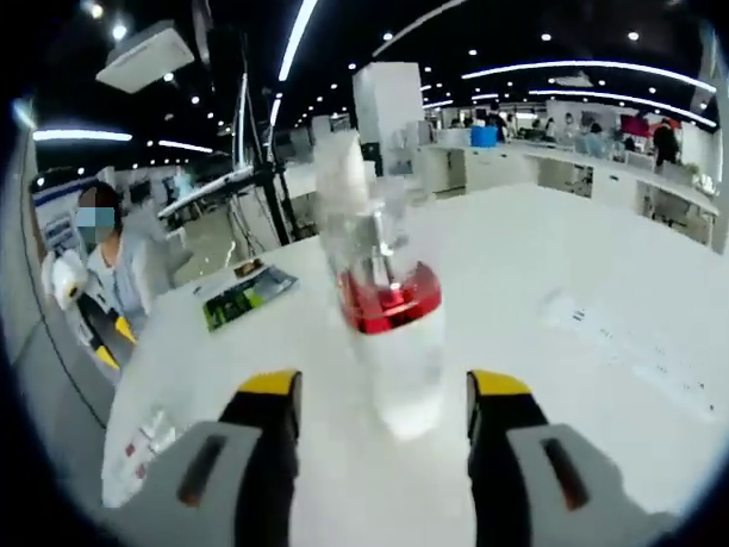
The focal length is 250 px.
Of pixel (x=512, y=249) and pixel (x=484, y=182), which is a longer way from the camera? Answer in a sentence. -> Comparing pixel (x=512, y=249) with pixel (x=484, y=182), the object at greater depth is pixel (x=484, y=182).
Hey, which is nearer the camera, pixel (x=331, y=284) or pixel (x=555, y=173)? Answer in a sentence. -> Between pixel (x=331, y=284) and pixel (x=555, y=173), the one closer to the camera is pixel (x=331, y=284).
How far is pixel (x=590, y=243) from where the picture was taken? Answer in a sentence. -> As far as I can tell, pixel (x=590, y=243) is 305 mm from the camera.
Pixel (x=466, y=207) or pixel (x=517, y=80), which one's closer? Answer in a sentence. -> For pixel (x=517, y=80) versus pixel (x=466, y=207), closer to the camera is pixel (x=466, y=207).
